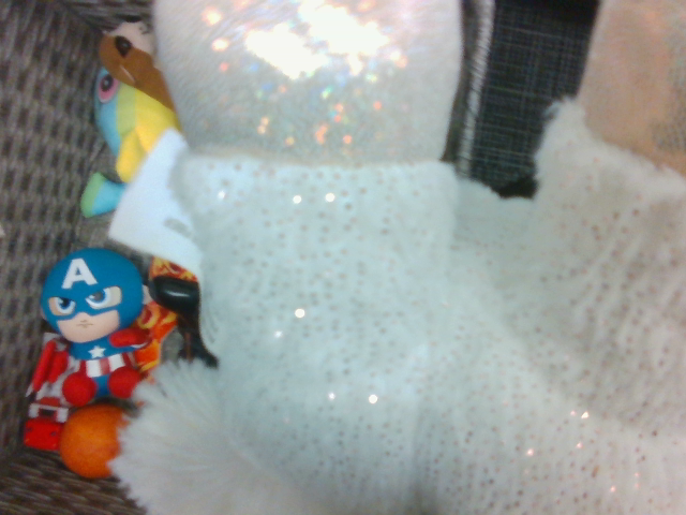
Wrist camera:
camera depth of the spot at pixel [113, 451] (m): 0.683
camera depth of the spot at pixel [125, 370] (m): 0.705
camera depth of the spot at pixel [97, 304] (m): 0.658
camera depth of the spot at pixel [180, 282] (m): 0.682
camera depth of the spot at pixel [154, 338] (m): 0.713
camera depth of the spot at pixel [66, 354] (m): 0.711
